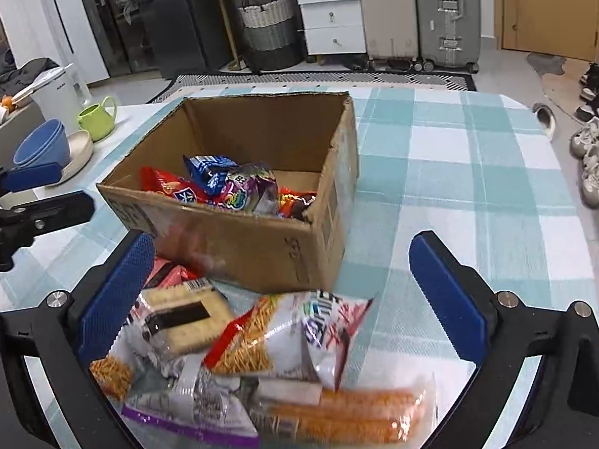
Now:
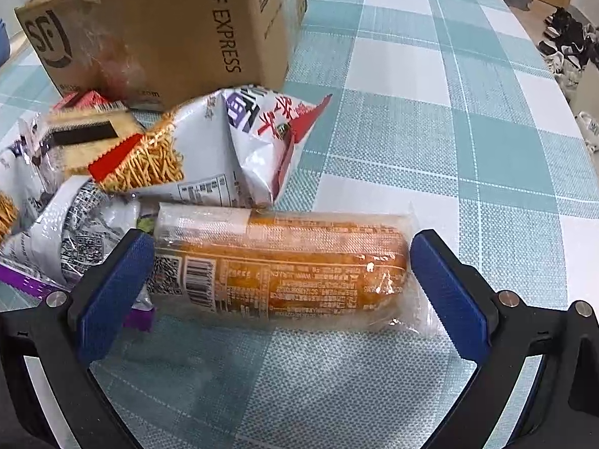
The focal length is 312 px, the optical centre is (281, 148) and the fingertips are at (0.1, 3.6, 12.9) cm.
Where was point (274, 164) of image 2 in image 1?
[336, 364]
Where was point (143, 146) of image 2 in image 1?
[244, 349]
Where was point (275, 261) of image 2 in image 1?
[336, 420]
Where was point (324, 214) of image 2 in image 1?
[369, 388]
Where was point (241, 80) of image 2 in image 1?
[309, 288]
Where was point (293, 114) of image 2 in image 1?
[350, 319]
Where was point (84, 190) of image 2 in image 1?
[202, 377]
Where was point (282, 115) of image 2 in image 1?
[342, 323]
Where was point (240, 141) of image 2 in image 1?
[314, 353]
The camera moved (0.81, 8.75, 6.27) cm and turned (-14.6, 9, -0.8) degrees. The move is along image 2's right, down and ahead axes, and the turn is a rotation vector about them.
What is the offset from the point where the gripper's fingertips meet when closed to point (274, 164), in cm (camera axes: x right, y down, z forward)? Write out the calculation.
Match in image 1: (336, 364)
Lens distortion: too large to triangulate
Depth by eye ~ 12.9 cm
Right of the camera = (x - centre x) * depth / focal length = (274 - 281) * 12.9 / 312 = -0.3 cm
Down from the camera = (y - centre y) * depth / focal length = (164 - 148) * 12.9 / 312 = 0.7 cm
From the fingertips = (right, down, depth) - fingertips = (-0.3, 0.7, 12.9) - (0.1, 3.6, 12.9) = (-0.4, -2.9, 0.0) cm
Would closing now pinch that exact spot? no
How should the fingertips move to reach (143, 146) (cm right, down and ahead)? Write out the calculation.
Match in image 1: (244, 349)
Lens distortion: too large to triangulate
Depth by eye ~ 13.3 cm
Right of the camera ~ -6.4 cm
Down from the camera ~ -0.1 cm
From the fingertips = (right, down, depth) - fingertips = (-6.4, -0.1, 13.3) - (0.1, 3.6, 12.9) = (-6.5, -3.7, 0.4) cm
Would closing now pinch that exact spot? no
